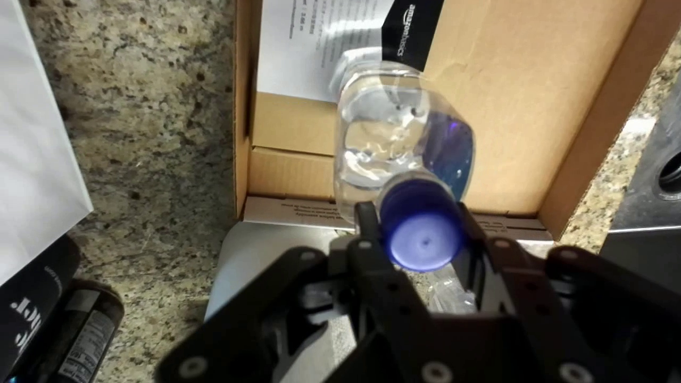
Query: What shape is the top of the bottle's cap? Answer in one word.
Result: Round
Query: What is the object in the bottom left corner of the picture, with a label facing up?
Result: It is a dark cylindrical container with a printed label.
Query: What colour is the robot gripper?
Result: Mostly black
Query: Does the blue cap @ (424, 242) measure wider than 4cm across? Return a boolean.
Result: false
